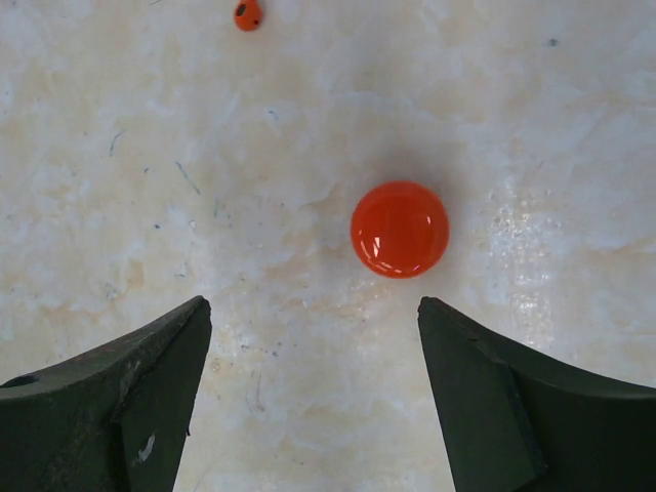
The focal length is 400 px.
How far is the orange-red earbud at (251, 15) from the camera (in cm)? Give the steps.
True size ≈ 1.4 cm
Edge pixels: (234, 15), (261, 15)
Apparent size = 261 - 234 = 27 px
Distance = focal length · true size / apparent size = 400 · 1.4 / 27 = 20.7 cm
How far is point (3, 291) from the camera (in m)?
0.30
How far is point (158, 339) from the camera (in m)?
0.10
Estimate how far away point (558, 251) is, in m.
0.20
